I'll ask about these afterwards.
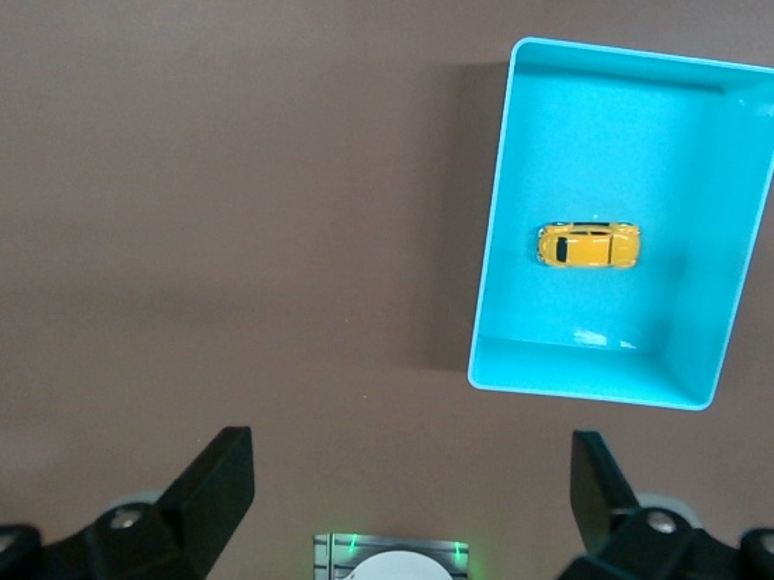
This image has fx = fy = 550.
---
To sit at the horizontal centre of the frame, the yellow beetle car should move left.
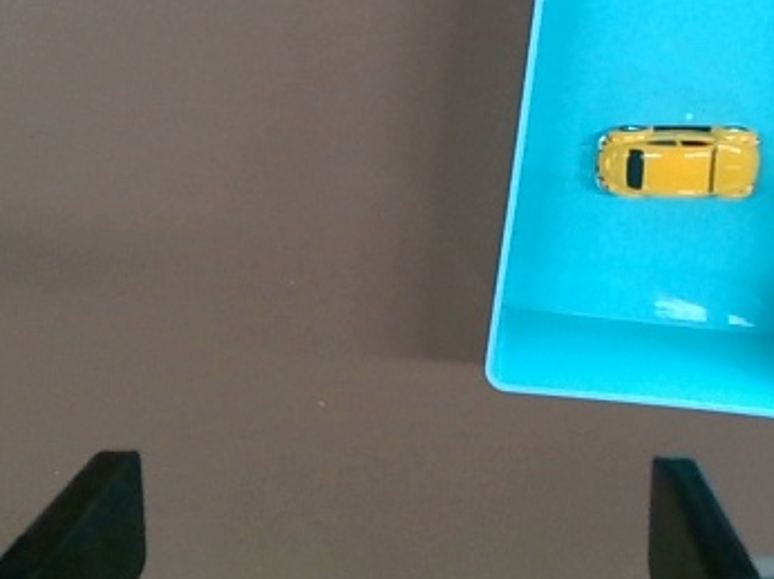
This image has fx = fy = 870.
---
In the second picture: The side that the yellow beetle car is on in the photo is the right.
